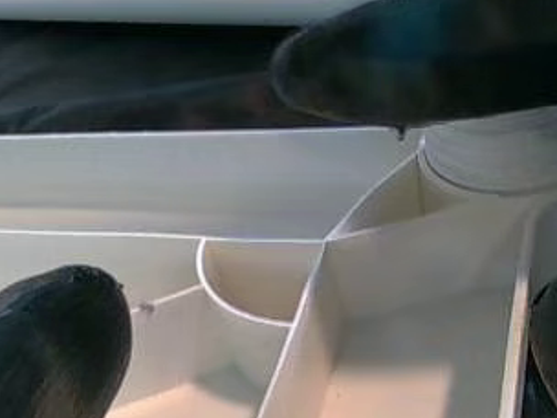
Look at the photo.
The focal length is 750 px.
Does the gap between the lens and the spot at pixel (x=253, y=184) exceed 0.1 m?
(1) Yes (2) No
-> 1
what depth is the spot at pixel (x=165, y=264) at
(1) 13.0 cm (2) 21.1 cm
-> 2
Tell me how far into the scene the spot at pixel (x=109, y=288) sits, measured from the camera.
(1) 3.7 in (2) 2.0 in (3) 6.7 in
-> 1
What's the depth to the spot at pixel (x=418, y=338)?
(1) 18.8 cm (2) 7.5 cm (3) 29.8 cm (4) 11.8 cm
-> 1
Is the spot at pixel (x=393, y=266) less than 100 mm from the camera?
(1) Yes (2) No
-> 2
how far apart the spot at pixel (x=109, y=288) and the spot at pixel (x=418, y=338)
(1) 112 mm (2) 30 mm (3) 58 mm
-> 1
